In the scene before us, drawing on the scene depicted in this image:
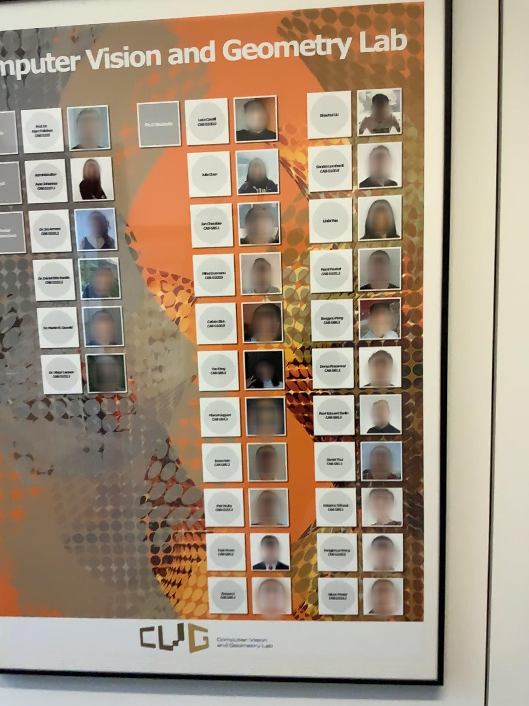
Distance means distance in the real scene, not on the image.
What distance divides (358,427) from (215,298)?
0.35m

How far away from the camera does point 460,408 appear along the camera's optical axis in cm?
109

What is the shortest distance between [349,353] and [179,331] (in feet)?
1.03

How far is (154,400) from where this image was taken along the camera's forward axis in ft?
3.62

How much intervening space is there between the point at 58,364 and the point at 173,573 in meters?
0.46

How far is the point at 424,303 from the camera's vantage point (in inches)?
41.1

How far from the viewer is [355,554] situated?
111 centimetres

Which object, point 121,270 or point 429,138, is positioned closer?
point 429,138

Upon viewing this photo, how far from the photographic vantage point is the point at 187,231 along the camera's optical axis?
1.06 m

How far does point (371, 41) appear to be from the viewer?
3.27 feet

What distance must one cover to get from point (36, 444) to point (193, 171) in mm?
598

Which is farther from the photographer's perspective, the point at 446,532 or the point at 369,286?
the point at 446,532

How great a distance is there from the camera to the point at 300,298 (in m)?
1.06

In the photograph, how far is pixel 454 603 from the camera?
44.5 inches

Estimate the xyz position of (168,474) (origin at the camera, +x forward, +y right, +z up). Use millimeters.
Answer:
(1119, -181, -246)

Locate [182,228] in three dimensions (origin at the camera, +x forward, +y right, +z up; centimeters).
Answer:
(106, -15, 21)

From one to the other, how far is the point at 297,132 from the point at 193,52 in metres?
0.23

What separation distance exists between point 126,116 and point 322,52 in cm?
36

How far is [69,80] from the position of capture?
1044 millimetres

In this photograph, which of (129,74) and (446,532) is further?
(446,532)

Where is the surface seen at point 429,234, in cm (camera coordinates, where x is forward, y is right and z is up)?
(103, 29, 19)
